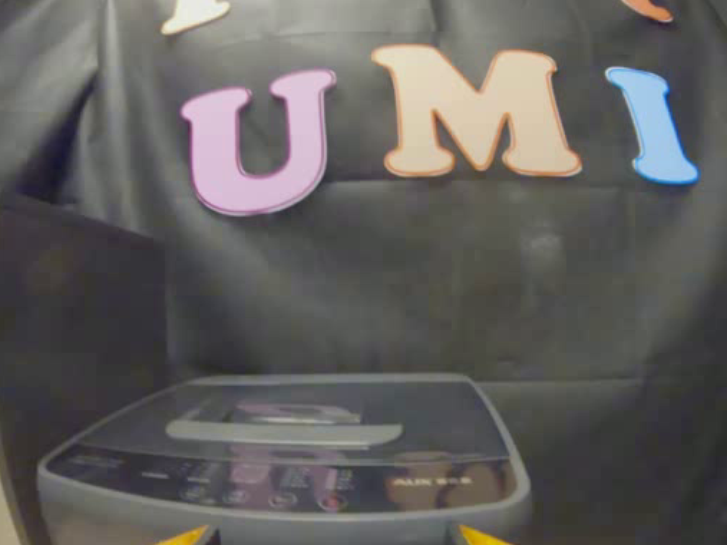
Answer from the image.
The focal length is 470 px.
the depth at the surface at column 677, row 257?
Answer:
69.1 cm.
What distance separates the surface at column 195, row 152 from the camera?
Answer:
82.2 cm.
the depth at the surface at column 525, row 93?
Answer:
72.8 cm.
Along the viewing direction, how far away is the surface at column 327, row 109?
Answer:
76.6 cm.
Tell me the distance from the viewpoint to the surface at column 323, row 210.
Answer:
76.5 cm.
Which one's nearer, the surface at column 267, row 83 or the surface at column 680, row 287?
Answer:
The surface at column 680, row 287.
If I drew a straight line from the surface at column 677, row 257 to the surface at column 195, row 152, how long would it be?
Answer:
88.8 cm.
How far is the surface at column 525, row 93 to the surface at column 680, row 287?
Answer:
46.0 cm.
